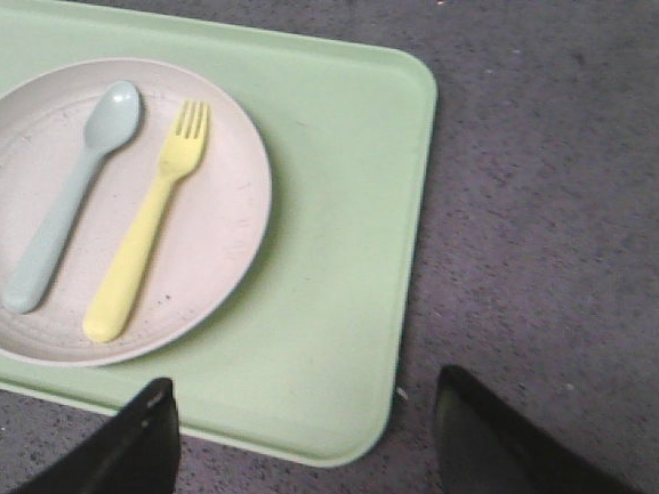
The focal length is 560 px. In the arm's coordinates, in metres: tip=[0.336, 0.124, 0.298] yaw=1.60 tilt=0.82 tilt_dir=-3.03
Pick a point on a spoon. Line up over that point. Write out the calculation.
Spoon: at (67, 195)
Going straight down, the gripper lands at: (348, 487)
Error right in the picture ≈ -0.159 m
Error up in the picture ≈ 0.164 m
Picture right, in the arm's axes = (cos(yaw), sin(yaw)) = (cos(1.60), sin(1.60)) = (-0.029, 1.000)
Picture up, in the arm's axes = (-sin(yaw), cos(yaw)) = (-1.000, -0.029)
Move = error right × picture right + error up × picture up = -0.159 × (-0.029, 1.000) + 0.164 × (-1.000, -0.029) = (-0.159, -0.164) m
Target = tip + move = (0.336, 0.124) + (-0.159, -0.164) = (0.177, -0.040) m
Distance to move = √((-0.159)² + (-0.164)²) = 0.228 m
Lined up before moving (within 0.02 m)? 0.228 ≥ 0.02, so no
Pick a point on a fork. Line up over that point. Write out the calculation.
Fork: at (146, 240)
Going straight down, the gripper lands at: (348, 487)
Error right in the picture ≈ -0.110 m
Error up in the picture ≈ 0.134 m
Picture right, in the arm's axes = (cos(yaw), sin(yaw)) = (cos(1.60), sin(1.60)) = (-0.029, 1.000)
Picture up, in the arm's axes = (-sin(yaw), cos(yaw)) = (-1.000, -0.029)
Move = error right × picture right + error up × picture up = -0.110 × (-0.029, 1.000) + 0.134 × (-1.000, -0.029) = (-0.131, -0.114) m
Target = tip + move = (0.336, 0.124) + (-0.131, -0.114) = (0.205, 0.010) m
Distance to move = √((-0.131)² + (-0.114)²) = 0.174 m
Lined up before moving (within 0.02 m)? 0.174 ≥ 0.02, so no
